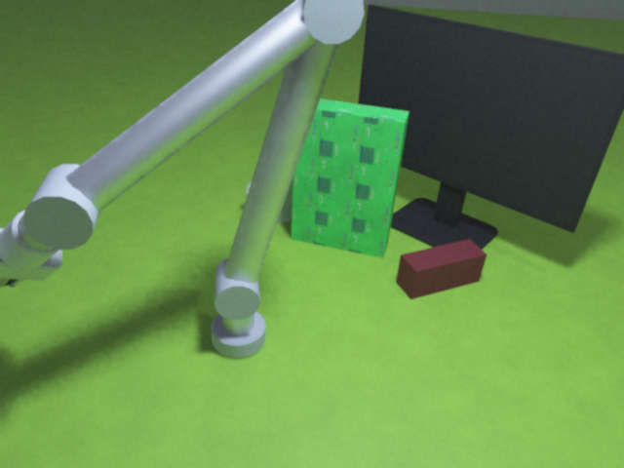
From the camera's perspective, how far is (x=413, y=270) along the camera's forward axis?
0.946m

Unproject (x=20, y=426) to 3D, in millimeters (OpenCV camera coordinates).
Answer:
(-402, 266, 710)

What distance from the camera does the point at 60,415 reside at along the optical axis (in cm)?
72.8

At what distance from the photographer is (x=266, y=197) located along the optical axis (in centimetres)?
69.5

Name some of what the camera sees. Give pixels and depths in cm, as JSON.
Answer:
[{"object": "box", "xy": [348, 177], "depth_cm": 100.6}, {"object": "block", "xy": [440, 268], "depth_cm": 96.1}, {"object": "monitor", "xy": [491, 119], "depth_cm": 100.7}]

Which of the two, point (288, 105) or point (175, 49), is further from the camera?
point (175, 49)

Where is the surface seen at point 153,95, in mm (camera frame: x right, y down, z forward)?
(-570, -500, 1849)

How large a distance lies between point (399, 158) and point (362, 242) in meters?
0.207

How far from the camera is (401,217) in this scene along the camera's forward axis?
3.951 ft

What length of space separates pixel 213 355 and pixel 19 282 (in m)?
0.304

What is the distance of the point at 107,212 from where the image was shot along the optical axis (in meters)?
1.181

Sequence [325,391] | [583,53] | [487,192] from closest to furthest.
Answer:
[325,391], [583,53], [487,192]

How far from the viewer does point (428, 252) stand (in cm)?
99.2

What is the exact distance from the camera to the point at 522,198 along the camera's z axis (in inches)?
40.54

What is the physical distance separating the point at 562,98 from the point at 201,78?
2.178 feet

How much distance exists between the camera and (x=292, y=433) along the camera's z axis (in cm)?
72.2

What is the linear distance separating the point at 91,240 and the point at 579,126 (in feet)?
3.205

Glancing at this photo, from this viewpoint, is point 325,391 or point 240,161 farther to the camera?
point 240,161
